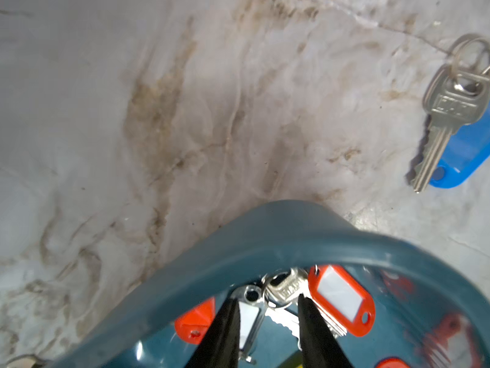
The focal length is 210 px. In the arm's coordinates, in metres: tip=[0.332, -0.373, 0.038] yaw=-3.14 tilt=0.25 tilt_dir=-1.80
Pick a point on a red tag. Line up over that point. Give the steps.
Red tag: pixel (341, 302)
Spot straight below the gripper: (268, 281)
Offset right in the image ~ 0.037 m
Offset up in the image ~ -0.007 m
Image right, in the arm's axes = (cos(yaw), sin(yaw)) = (cos(-3.14), sin(-3.14)) = (-1.000, -0.002)
Image up, in the arm's axes = (-sin(yaw), cos(yaw)) = (0.002, -1.000)
Move = offset right * image right + offset up * image up = 0.037 * (-1.000, -0.002) + (-0.007) * (0.002, -1.000) = (-0.037, 0.007) m
New position = tip + move = (0.332, -0.373) + (-0.037, 0.007) = (0.295, -0.366) m
Length of the move = sqrt((-0.037)**2 + 0.007**2) = 0.038 m
Already lined up (within 0.02 m)? 0.038 >= 0.02, so no
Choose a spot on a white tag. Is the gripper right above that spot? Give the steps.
White tag: pixel (248, 319)
Spot straight below the gripper: (268, 281)
Offset right in the image ~ -0.012 m
Offset up in the image ~ -0.017 m
Image right, in the arm's axes = (cos(yaw), sin(yaw)) = (cos(-3.14), sin(-3.14)) = (-1.000, -0.002)
Image up, in the arm's axes = (-sin(yaw), cos(yaw)) = (0.002, -1.000)
Move = offset right * image right + offset up * image up = -0.012 * (-1.000, -0.002) + (-0.017) * (0.002, -1.000) = (0.012, 0.017) m
New position = tip + move = (0.332, -0.373) + (0.012, 0.017) = (0.344, -0.356) m
Length of the move = sqrt(0.012**2 + 0.017**2) = 0.021 m
Lined up (within 0.02 m)? 0.021 >= 0.02, so no
